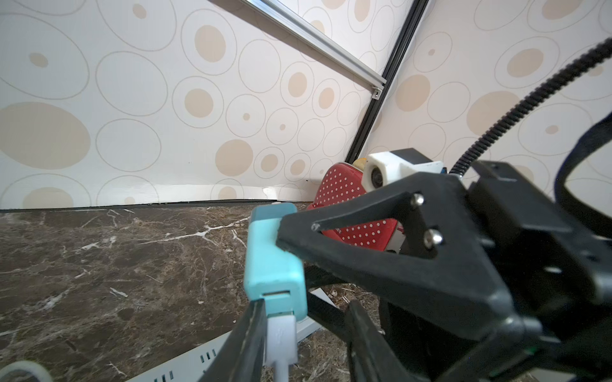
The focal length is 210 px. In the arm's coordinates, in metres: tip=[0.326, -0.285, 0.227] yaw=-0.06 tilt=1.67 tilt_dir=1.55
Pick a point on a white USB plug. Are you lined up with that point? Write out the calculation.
White USB plug: pixel (281, 340)
Spot straight below the gripper: (303, 311)
Gap right in the picture ≈ -0.007 m
Gap up in the picture ≈ -0.007 m
Picture right, in the arm's axes = (cos(yaw), sin(yaw)) = (cos(-0.06), sin(-0.06)) = (0.998, -0.060)
Picture up, in the arm's axes = (-sin(yaw), cos(yaw)) = (0.060, 0.998)
Move = gap right · picture right + gap up · picture up = -0.007 · (0.998, -0.060) + (-0.007) · (0.060, 0.998) = (-0.007, -0.007) m
Target = tip + move = (0.326, -0.285) + (-0.007, -0.007) = (0.319, -0.292) m
Length of the move = √((-0.007)² + (-0.007)²) = 0.010 m
Lined up (within 0.02 m)? 0.010 < 0.02, so yes
